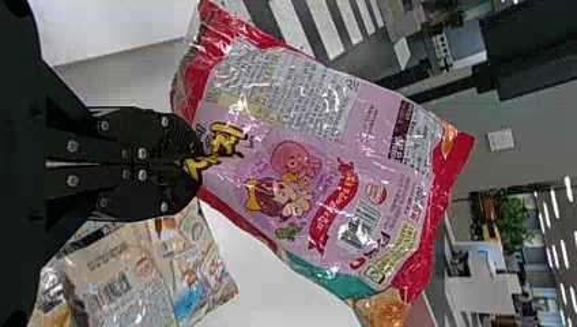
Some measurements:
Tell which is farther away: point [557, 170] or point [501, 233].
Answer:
point [501, 233]
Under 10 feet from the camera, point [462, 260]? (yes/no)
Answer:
no
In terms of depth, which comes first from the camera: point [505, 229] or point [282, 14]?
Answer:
point [282, 14]
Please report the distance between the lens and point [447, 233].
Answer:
20.4 feet
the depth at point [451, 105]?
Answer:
6.1 feet
